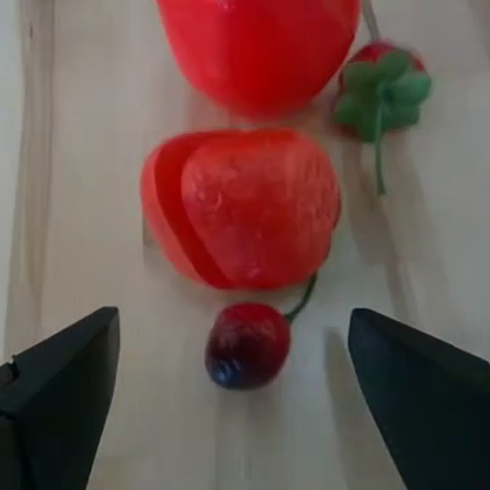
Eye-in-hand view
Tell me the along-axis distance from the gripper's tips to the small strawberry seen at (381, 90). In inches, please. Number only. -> 1.7
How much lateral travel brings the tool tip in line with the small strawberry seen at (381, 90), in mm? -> 46 to the right
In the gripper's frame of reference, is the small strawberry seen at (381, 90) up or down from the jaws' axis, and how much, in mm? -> 55 up
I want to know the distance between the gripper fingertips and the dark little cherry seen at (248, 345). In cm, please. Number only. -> 0.6
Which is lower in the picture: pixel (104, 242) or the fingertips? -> the fingertips
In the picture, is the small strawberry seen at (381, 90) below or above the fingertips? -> above
